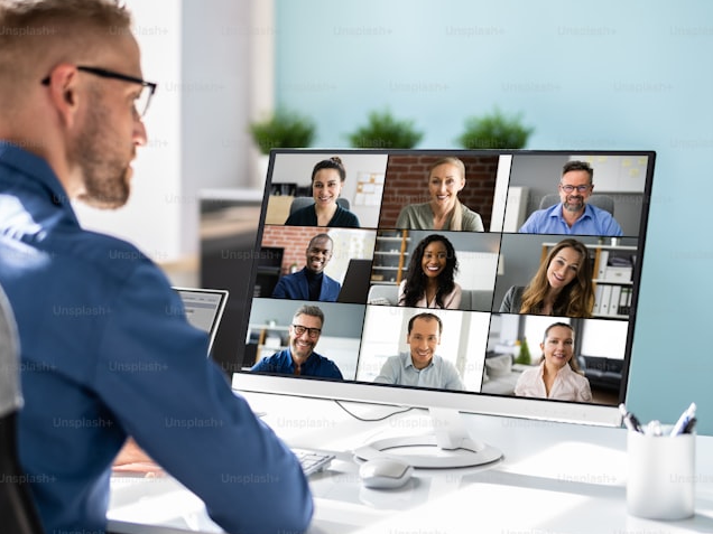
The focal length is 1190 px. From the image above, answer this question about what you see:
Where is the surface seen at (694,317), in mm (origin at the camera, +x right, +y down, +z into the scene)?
(1107, 166, 3943)

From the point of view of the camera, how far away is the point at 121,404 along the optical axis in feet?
4.21

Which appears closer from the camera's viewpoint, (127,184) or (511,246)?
(127,184)

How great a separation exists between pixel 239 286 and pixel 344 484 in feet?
7.46

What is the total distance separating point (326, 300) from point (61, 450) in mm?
796

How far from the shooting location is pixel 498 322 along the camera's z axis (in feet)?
6.20

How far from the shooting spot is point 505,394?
6.07 feet

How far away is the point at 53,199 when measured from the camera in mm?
1448

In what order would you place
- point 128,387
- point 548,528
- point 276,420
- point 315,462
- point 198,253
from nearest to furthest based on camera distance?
point 128,387 → point 548,528 → point 315,462 → point 276,420 → point 198,253

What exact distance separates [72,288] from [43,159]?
0.26m

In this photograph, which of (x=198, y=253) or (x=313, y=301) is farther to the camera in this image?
(x=198, y=253)

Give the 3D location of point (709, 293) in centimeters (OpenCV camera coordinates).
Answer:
(115, 9, 392)

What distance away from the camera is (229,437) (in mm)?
1326

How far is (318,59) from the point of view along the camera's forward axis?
4459mm

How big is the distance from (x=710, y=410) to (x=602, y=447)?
2.06 metres

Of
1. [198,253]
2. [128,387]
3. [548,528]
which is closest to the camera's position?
[128,387]

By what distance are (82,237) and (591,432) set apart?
46.9 inches

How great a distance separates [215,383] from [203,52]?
311cm

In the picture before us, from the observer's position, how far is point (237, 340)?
13.1 feet

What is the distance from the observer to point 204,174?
432 centimetres

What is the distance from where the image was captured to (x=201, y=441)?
1311 millimetres

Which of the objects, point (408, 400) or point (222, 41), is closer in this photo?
point (408, 400)

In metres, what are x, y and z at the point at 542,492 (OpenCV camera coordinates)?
(0.27, 0.33, 1.75)
